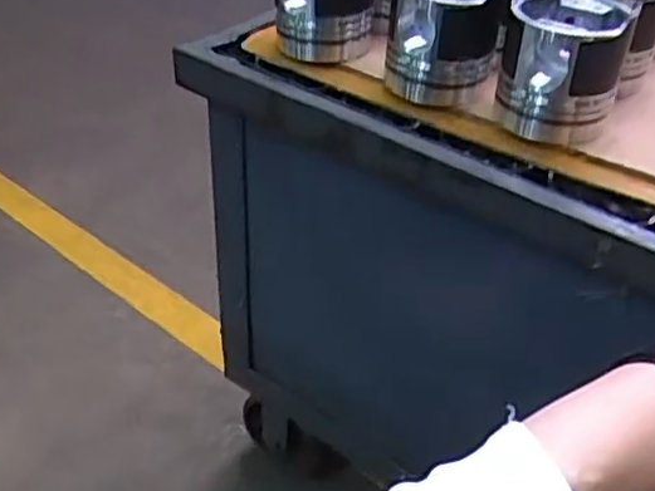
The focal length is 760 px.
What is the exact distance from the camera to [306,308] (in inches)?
34.68

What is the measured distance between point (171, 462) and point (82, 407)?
0.195m

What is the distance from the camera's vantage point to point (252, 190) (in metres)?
0.809

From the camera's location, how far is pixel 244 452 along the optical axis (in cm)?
122.5

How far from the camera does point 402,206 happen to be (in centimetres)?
69.6

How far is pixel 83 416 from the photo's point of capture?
1.220 m

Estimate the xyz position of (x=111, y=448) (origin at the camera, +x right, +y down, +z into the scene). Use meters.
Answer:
(-0.337, 0.317, 1.167)

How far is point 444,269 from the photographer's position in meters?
0.750

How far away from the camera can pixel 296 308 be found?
88.8 cm

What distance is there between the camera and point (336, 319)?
87.5 centimetres

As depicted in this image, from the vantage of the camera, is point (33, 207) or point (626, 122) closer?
point (626, 122)

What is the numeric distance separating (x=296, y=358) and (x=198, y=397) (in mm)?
363

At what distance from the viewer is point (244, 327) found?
3.156ft

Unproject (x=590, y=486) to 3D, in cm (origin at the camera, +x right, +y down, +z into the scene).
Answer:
(9.0, 8.3, 25.9)

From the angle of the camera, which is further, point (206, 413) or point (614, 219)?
point (206, 413)

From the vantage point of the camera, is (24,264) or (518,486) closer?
(518,486)

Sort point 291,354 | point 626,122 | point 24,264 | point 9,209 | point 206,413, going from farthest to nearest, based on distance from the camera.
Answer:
point 9,209
point 24,264
point 206,413
point 291,354
point 626,122

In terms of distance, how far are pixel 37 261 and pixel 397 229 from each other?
1.014 m

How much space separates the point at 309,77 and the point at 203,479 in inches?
26.68

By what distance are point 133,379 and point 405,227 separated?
2.373 feet

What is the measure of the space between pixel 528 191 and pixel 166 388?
0.830 m

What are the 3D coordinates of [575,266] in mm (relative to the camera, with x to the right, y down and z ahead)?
(198, 17, 609)

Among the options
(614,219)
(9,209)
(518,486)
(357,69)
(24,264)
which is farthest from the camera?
(9,209)
